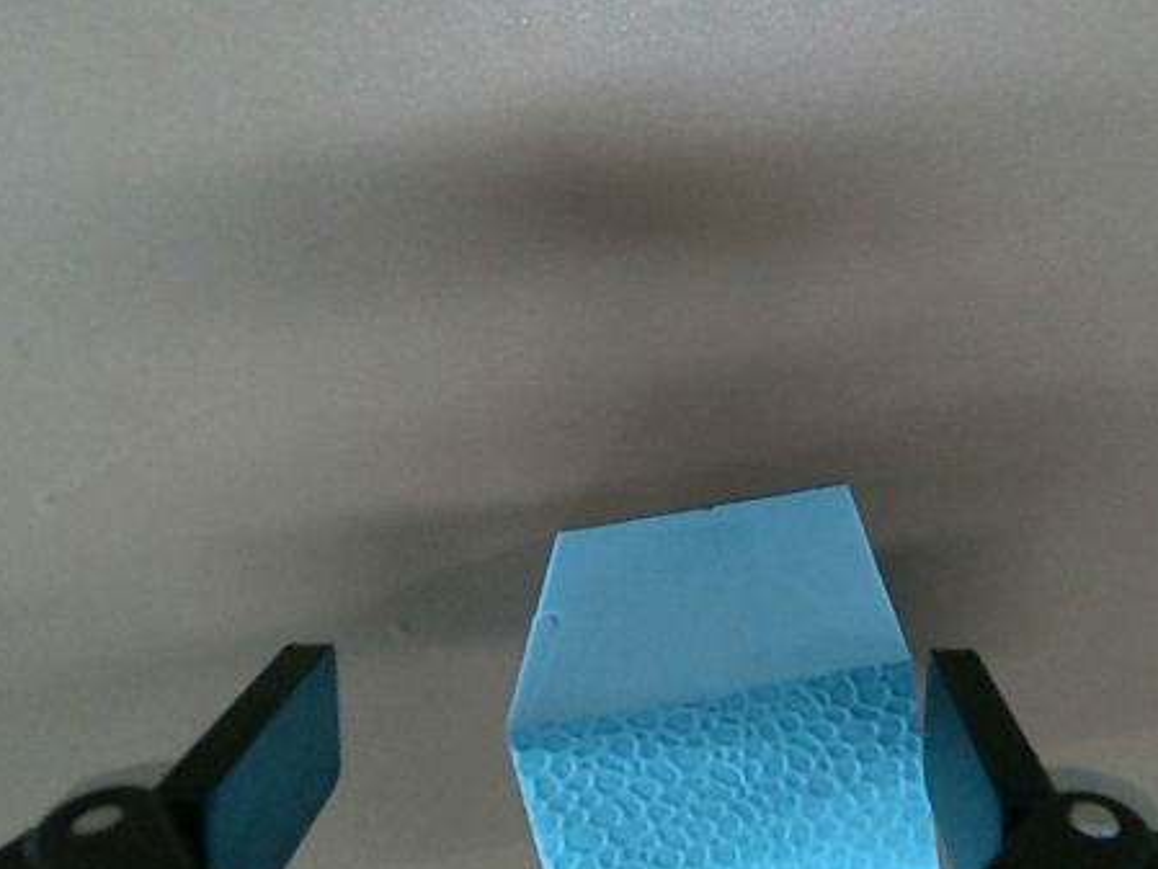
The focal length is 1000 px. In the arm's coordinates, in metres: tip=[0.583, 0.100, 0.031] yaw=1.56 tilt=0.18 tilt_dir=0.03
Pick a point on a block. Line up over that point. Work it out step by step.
Block: at (715, 694)
Spot straight below the gripper: (633, 670)
Offset right in the picture: about 0.013 m
Offset up in the picture: about 0.010 m, ignoring height (the point only appears below the landing spot because of the viewpoint)
Picture right, in the arm's axes = (cos(yaw), sin(yaw)) = (cos(1.56), sin(1.56)) = (0.011, 1.000)
Picture up, in the arm's axes = (-sin(yaw), cos(yaw)) = (-1.000, 0.011)
Move = offset right * picture right + offset up * picture up = 0.013 * (0.011, 1.000) + 0.010 * (-1.000, 0.011) = (-0.010, 0.013) m
New position = tip + move = (0.583, 0.100) + (-0.010, 0.013) = (0.573, 0.113) m
Distance to move = sqrt((-0.010)^2 + 0.013^2) = 0.016 m
Lined up to begin with (within 0.02 m)? 0.016 < 0.02, so yes
